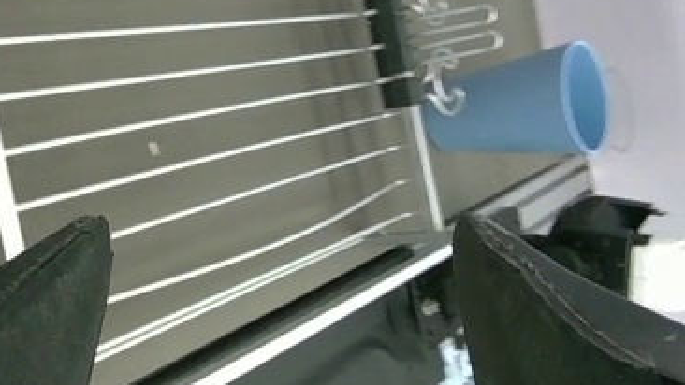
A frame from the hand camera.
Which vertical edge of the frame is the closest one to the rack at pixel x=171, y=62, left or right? left
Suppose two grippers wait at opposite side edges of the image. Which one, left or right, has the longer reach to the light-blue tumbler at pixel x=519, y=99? left
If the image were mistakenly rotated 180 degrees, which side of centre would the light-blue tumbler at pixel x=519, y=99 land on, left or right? left
